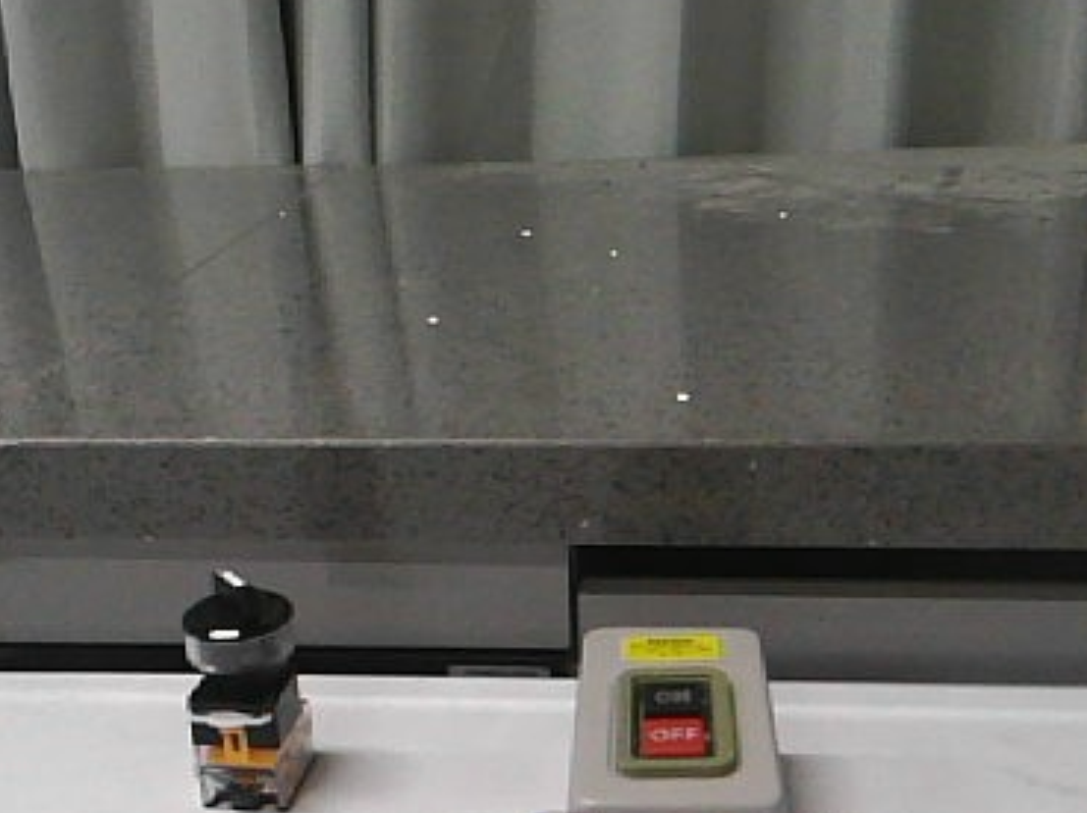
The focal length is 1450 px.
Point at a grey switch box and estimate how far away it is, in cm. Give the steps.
Position in the image: (679, 787)
Opposite edges: (572, 789), (785, 789)
Span in the image = 785 - 572 = 213 px
Real span: about 5.6 cm
Depth = focal length * real span / span in the image = 1450 * 5.6 / 213 = 38.1 cm
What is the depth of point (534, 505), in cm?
50.4
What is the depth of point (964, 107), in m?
1.034
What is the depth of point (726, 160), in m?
1.016
